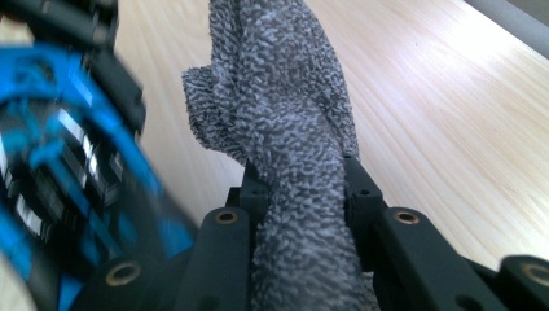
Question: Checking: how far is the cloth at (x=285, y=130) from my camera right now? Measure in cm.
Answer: Approximately 8.6 centimeters.

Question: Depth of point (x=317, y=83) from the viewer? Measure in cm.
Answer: Close to 9.6 centimeters.

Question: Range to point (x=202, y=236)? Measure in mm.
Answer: 65 millimeters or so.

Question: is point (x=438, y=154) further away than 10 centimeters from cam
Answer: Yes

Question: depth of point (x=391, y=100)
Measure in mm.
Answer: That's 268 millimeters.

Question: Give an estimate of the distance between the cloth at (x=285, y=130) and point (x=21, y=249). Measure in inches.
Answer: Somewhere around 4.1 inches.

